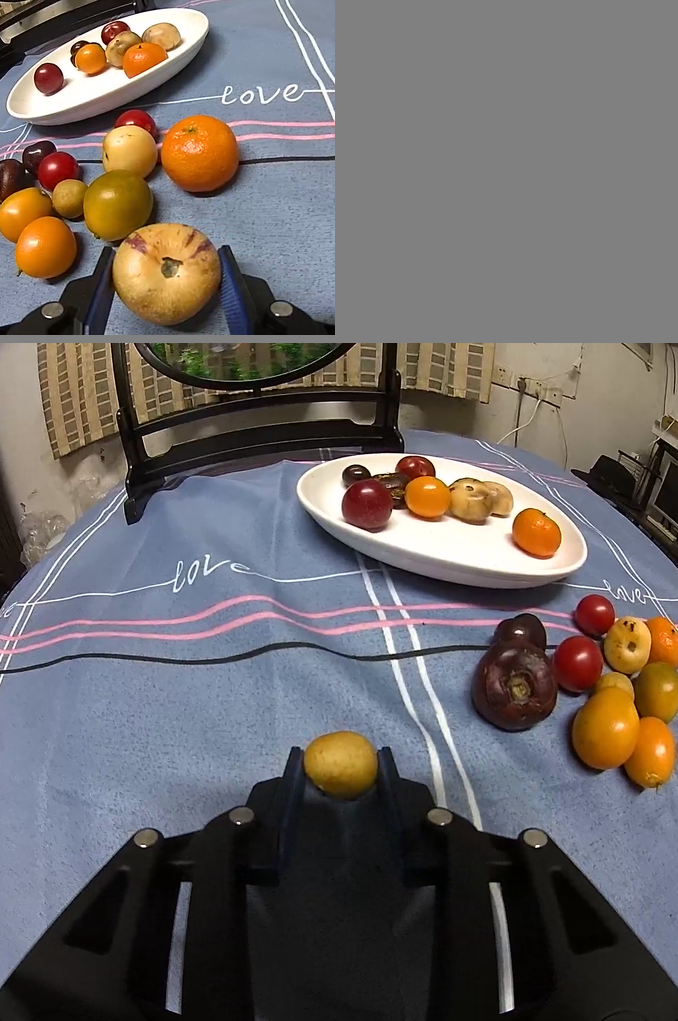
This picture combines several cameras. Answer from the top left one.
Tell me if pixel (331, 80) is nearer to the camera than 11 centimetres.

No.

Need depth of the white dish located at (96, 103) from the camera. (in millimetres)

232 millimetres.

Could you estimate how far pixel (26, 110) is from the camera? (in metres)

0.313 metres.

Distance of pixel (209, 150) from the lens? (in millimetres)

153 millimetres.

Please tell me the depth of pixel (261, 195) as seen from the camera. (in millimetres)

158 millimetres.

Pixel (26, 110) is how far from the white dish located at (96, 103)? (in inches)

5.4 inches.

